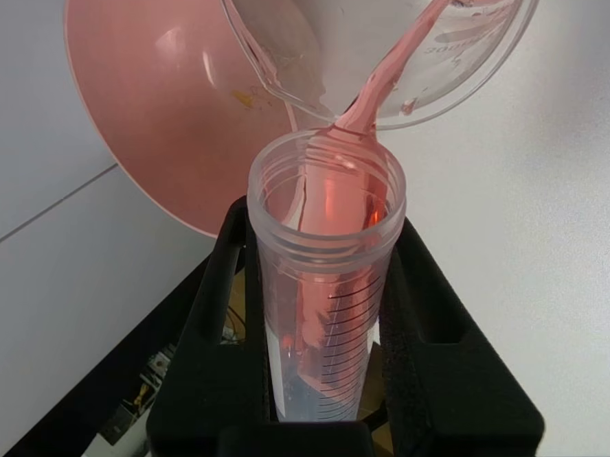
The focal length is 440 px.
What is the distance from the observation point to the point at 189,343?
7.7cm

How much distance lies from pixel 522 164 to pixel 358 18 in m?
0.107

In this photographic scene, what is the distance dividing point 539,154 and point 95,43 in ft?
0.764

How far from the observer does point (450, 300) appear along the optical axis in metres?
0.088

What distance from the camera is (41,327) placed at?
463mm

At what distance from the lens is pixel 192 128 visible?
0.926ft

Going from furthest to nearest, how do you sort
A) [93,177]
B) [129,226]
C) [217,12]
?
1. [129,226]
2. [93,177]
3. [217,12]

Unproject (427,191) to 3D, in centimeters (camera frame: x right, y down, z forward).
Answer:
(7.0, -2.1, 25.8)

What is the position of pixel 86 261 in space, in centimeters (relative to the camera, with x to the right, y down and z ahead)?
(-24.2, 3.6, 47.4)

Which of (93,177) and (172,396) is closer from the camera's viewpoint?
(172,396)

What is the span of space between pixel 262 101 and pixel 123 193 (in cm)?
26.1

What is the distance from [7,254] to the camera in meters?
0.360

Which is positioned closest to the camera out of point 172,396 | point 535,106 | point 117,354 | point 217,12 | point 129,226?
point 172,396

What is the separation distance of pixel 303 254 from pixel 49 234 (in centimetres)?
38.1

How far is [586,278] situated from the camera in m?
0.239

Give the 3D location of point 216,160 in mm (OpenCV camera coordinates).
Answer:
(-57, -44, 282)

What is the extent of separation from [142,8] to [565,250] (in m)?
0.255

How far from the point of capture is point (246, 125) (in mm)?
280

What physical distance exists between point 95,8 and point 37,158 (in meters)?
0.165

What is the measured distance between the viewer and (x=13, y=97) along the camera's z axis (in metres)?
0.282

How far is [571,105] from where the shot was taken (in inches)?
7.58

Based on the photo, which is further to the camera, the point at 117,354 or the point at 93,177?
the point at 117,354

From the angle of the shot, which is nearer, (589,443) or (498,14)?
(498,14)
